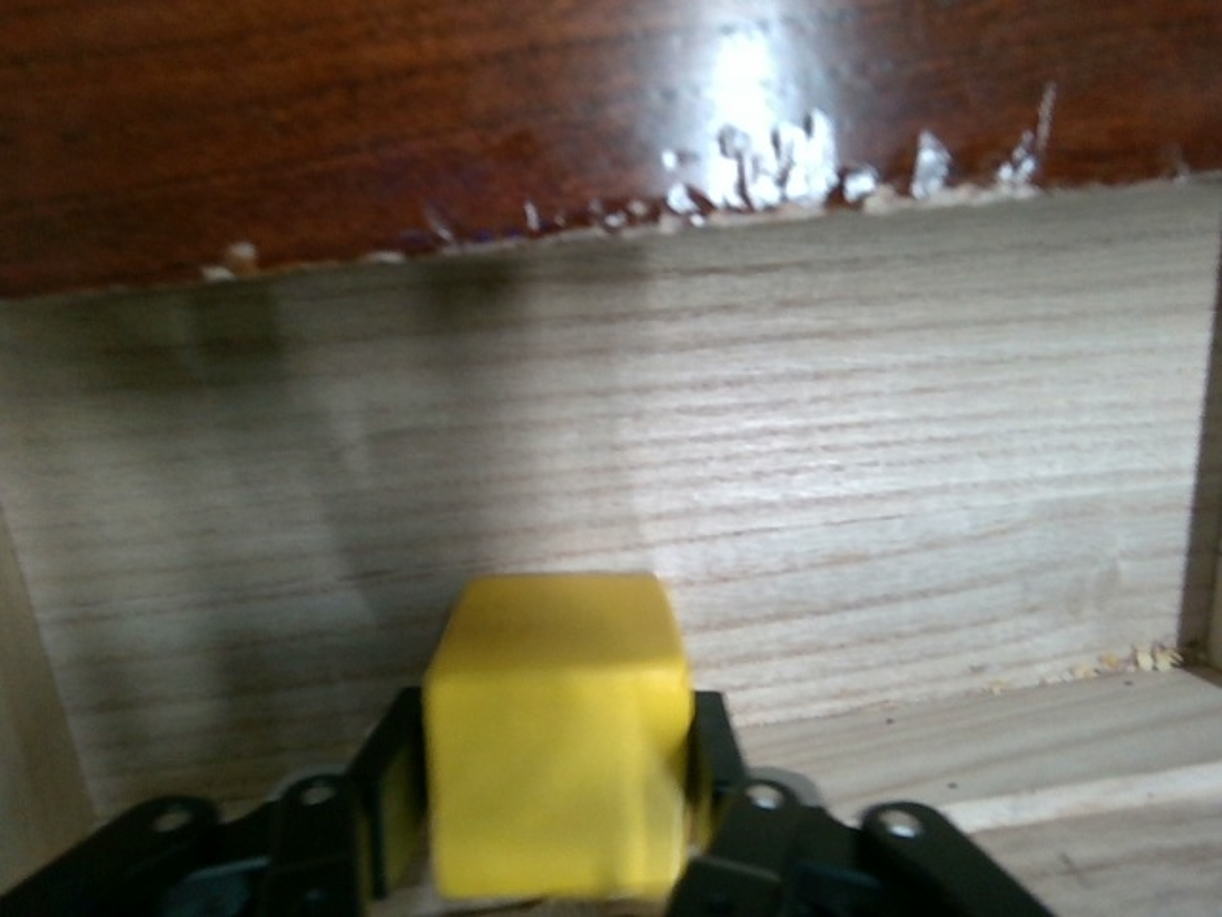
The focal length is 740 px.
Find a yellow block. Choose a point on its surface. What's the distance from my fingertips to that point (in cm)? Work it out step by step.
Where the fingertips would meet: pixel (567, 730), depth ≈ 16.4 cm
Yellow block: pixel (558, 682), depth ≈ 12.9 cm
Ahead = object depth − fingertip depth = 12.9 − 16.4 = -3.5 cm
Right of the fingertips ≈ 0.1 cm
Down from the fingertips ≈ -2.1 cm
Total distance = √(ahead² + right² + down²) = √((-3.5)² + 0.1² + (-2.1)²) = 4.1 cm
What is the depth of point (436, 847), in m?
0.135
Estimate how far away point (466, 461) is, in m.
0.172
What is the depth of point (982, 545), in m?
0.193
